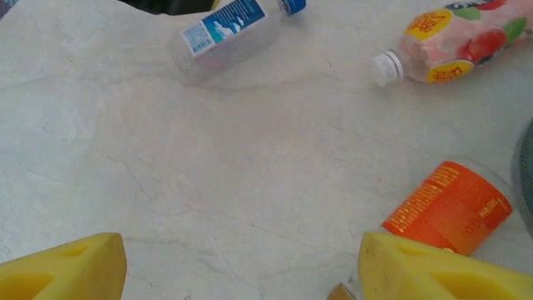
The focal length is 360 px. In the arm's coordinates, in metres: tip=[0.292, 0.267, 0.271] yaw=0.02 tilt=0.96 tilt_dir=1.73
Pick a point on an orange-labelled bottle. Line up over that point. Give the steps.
Orange-labelled bottle: pixel (450, 211)
Spot straight below the gripper: (302, 288)
Error right in the picture ≈ 0.115 m
Error up in the picture ≈ 0.045 m
Picture right, in the arm's axes = (cos(yaw), sin(yaw)) = (cos(0.02), sin(0.02)) = (1.000, 0.020)
Picture up, in the arm's axes = (-sin(yaw), cos(yaw)) = (-0.020, 1.000)
Move = error right × picture right + error up × picture up = 0.115 × (1.000, 0.020) + 0.045 × (-0.020, 1.000) = (0.114, 0.047) m
Goal = tip + move = (0.292, 0.267) + (0.114, 0.047) = (0.406, 0.314) m
Length of the move = √(0.114² + 0.047²) = 0.123 m
Lined up before moving (within 0.02 m)? 0.123 ≥ 0.02, so no
